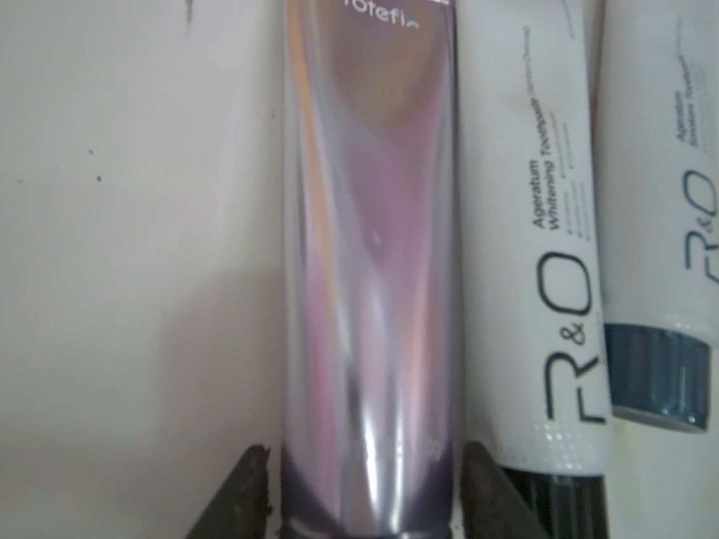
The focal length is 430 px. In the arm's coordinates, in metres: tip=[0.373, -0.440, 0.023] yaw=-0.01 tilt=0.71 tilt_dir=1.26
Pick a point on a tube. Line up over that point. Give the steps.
Tube: at (363, 52)
Spot straight below the gripper: (374, 474)
Error right in the image ~ -0.005 m
Error up in the image ~ 0.091 m
Image right, in the arm's axes = (cos(yaw), sin(yaw)) = (cos(-0.01), sin(-0.01)) = (1.000, -0.010)
Image up, in the arm's axes = (-sin(yaw), cos(yaw)) = (0.010, 1.000)
Move = error right * image right + error up * image up = -0.005 * (1.000, -0.010) + 0.091 * (0.010, 1.000) = (-0.004, 0.091) m
Goal = tip + move = (0.373, -0.440) + (-0.004, 0.091) = (0.369, -0.349) m
Distance to move = sqrt((-0.004)**2 + 0.091**2) = 0.091 m
Lined up before the move (within 0.02 m)? 0.091 >= 0.02, so no
